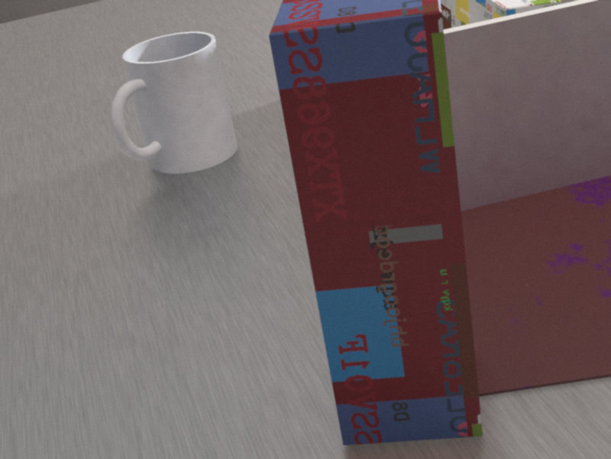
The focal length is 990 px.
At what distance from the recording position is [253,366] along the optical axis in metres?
0.530

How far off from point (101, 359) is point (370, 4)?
0.917 ft

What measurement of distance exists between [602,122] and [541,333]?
18.9cm

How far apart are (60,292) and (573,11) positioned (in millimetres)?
368

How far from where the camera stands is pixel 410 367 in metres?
0.434

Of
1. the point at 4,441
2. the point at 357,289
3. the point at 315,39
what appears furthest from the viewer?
the point at 4,441

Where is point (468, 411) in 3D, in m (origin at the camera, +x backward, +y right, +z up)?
(-0.443, 0.073, -0.082)

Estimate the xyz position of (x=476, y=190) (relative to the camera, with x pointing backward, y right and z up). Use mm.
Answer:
(-641, 111, 26)

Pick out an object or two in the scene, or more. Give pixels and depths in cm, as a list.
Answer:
- mug [176,103]: 75.2 cm

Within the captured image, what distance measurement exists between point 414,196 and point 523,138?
0.260 meters

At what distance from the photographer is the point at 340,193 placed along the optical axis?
0.396 meters

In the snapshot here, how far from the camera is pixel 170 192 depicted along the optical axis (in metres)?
0.750

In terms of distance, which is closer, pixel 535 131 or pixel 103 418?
pixel 103 418

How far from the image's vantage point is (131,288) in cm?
62.7

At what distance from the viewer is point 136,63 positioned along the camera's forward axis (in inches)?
29.32

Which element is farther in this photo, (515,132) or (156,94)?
(156,94)

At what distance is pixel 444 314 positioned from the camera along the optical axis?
0.420 metres

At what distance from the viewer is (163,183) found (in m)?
0.768
